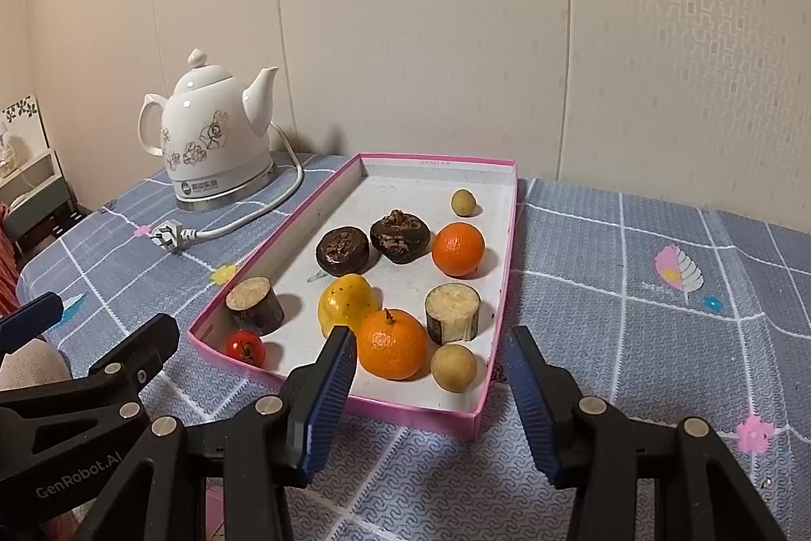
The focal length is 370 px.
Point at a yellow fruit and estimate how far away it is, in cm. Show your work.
Location: (347, 303)
Edge pixels: (321, 331), (367, 282)
Size in the image = √((367 - 321)² + (331 - 282)²) = 67 px
True size ≈ 4.4 cm
Depth = focal length · true size / size in the image = 370 · 4.4 / 67 = 24.3 cm
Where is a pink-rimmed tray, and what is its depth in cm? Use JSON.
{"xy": [377, 406], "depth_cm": 16.4}
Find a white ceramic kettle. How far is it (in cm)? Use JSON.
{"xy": [216, 140], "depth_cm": 36.8}
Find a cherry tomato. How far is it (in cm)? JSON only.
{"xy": [246, 349], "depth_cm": 19.4}
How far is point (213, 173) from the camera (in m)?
0.381
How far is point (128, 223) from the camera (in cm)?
38.2
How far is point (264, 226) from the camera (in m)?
0.352
